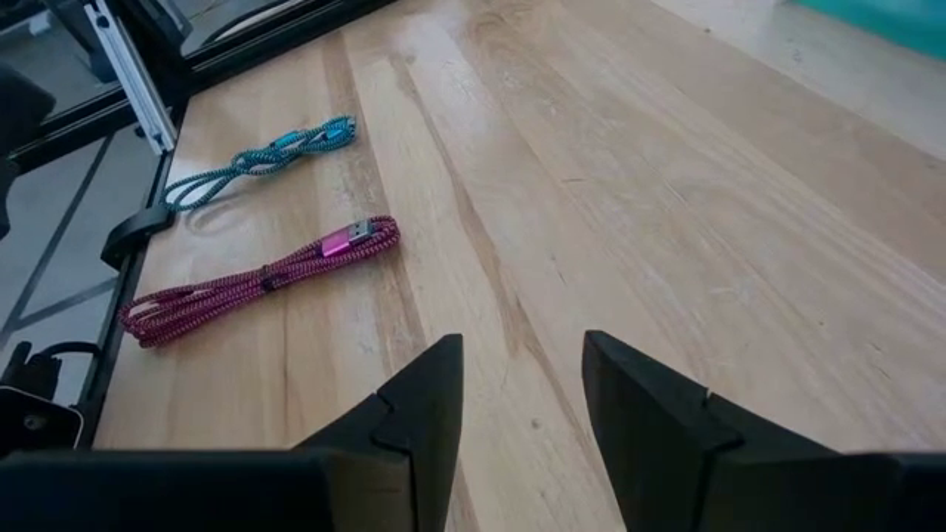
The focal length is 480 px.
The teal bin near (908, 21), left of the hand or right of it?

Going by the photo, right.

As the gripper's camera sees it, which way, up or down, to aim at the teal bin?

Nudge it up.

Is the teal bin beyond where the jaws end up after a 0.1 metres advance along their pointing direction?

Yes.

